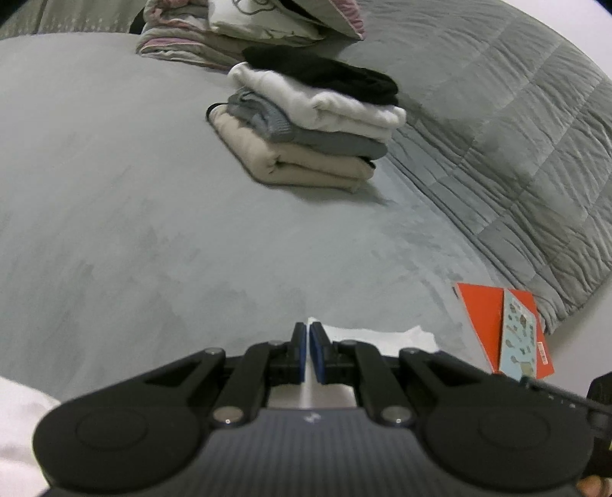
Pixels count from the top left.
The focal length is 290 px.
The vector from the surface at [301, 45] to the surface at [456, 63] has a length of 0.482 meters.
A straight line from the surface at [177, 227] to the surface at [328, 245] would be 0.142 meters long.
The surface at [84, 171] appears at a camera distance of 0.174 meters.
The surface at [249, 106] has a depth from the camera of 0.294 meters.
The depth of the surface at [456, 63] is 0.498 meters.
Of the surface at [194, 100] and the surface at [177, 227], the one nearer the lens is the surface at [177, 227].
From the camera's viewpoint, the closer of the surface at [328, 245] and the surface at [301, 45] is the surface at [328, 245].
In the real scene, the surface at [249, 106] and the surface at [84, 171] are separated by 0.201 meters, point to point.
